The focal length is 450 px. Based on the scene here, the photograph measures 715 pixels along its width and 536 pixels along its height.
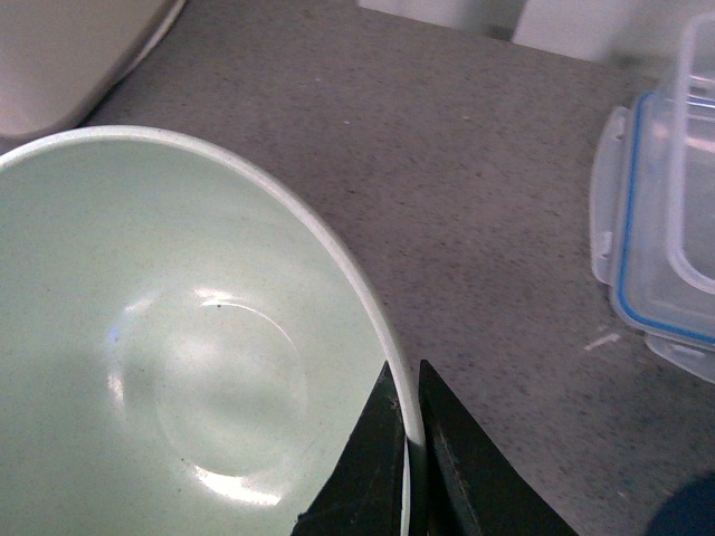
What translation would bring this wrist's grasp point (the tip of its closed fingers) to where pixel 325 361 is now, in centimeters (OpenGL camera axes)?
(-1.7, -0.3, -2.8)

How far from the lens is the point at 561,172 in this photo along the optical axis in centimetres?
33.4

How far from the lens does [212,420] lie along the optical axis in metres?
0.141

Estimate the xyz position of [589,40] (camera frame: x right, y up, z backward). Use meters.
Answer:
(0.193, 0.194, -0.367)

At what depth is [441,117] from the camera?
1.195 feet

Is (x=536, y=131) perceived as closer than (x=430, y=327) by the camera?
No

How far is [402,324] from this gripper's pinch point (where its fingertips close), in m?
0.195

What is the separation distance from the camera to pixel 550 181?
33.2 cm

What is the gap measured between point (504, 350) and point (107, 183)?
0.800ft

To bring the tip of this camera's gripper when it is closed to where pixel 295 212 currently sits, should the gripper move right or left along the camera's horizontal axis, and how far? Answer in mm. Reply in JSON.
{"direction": "left", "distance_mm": 19}

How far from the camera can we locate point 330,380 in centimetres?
12.7

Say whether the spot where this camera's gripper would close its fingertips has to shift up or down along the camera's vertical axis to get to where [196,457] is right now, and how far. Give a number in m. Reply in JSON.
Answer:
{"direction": "down", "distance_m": 0.037}

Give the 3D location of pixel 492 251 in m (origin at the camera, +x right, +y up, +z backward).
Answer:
(0.094, 0.015, -0.312)

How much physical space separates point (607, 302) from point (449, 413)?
0.258 metres

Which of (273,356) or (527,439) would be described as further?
(527,439)

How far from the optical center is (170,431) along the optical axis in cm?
14.4

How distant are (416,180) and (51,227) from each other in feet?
0.860

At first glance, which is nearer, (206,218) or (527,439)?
(206,218)

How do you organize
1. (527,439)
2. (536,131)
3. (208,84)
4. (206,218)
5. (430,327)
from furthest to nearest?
(208,84), (536,131), (430,327), (527,439), (206,218)

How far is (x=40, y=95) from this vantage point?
332 mm

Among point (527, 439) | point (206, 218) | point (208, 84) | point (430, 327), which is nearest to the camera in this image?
point (206, 218)

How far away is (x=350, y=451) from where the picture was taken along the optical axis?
2.79 inches

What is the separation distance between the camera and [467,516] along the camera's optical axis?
0.200ft

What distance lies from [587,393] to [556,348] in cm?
3.1

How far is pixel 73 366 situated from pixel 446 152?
0.292 metres

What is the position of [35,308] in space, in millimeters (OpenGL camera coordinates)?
(-96, -11, -131)

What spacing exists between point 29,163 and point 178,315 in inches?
2.45
